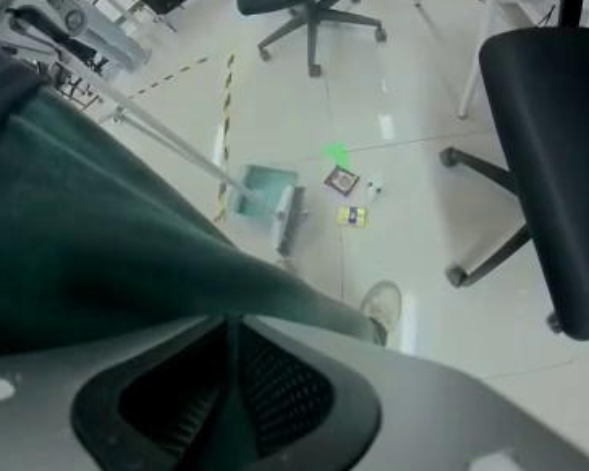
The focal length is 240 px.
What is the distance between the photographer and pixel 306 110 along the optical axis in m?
1.02

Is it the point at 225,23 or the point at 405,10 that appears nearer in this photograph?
the point at 405,10

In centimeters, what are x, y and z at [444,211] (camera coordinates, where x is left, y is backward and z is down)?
(-50.0, -78.8, -6.7)

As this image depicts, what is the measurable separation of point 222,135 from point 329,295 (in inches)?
36.34

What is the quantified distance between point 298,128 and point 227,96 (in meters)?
0.54

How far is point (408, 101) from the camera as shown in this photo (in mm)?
875

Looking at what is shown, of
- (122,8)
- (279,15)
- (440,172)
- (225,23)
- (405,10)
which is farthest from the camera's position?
(122,8)

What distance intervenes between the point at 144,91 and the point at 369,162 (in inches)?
74.35

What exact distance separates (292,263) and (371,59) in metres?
0.96

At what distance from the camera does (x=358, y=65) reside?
3.176ft

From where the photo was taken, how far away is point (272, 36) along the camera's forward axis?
102.4 cm

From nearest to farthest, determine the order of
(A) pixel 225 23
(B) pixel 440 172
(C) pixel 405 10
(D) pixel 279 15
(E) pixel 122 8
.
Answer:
(B) pixel 440 172 → (C) pixel 405 10 → (D) pixel 279 15 → (A) pixel 225 23 → (E) pixel 122 8

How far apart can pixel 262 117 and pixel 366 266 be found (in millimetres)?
813

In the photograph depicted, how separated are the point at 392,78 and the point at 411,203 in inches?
21.40

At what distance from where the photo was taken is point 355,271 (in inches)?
33.66

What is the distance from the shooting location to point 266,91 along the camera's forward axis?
3.663 ft

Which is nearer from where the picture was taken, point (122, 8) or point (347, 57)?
point (347, 57)

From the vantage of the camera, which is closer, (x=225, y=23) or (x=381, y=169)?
(x=381, y=169)

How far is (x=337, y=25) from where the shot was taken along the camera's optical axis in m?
1.04

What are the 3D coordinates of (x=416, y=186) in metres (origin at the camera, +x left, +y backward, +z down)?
(-0.427, -0.829, -0.156)

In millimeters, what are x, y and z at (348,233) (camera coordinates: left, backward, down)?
(-191, -883, -4)

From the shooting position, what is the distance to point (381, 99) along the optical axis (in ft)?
3.00

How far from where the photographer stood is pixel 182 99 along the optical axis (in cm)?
134.6
